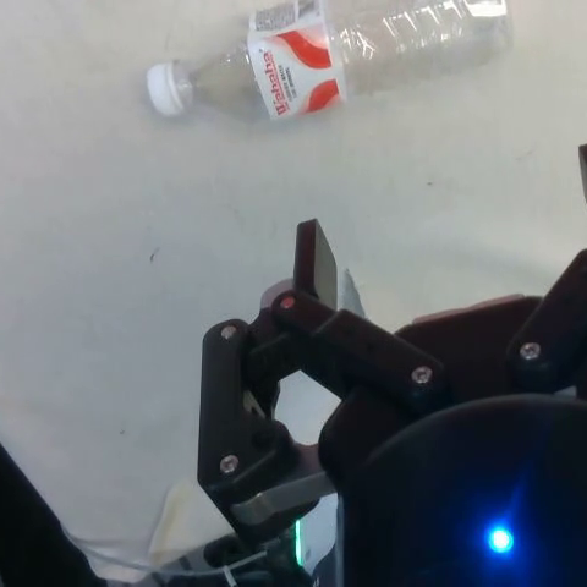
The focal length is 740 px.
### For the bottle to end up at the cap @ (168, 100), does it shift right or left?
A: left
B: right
A

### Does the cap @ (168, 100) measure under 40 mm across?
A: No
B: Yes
B

